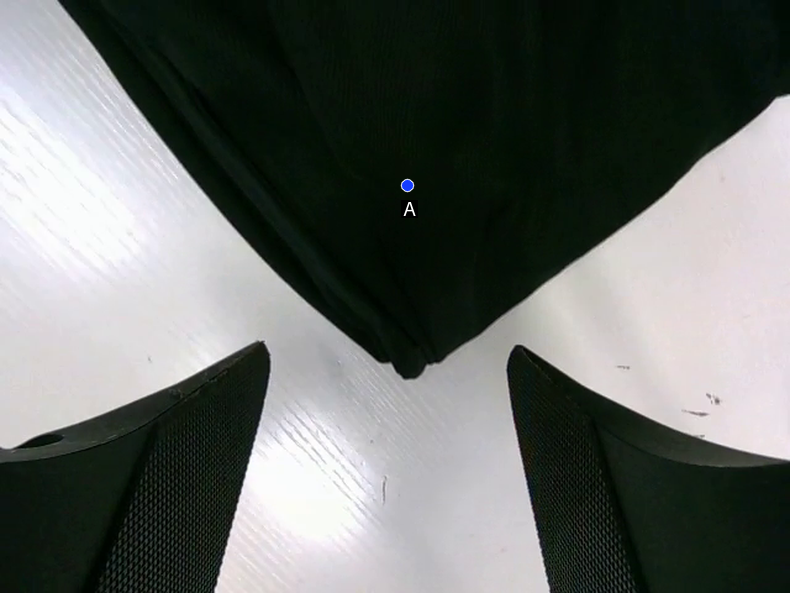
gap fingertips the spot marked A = 0.063 metres.
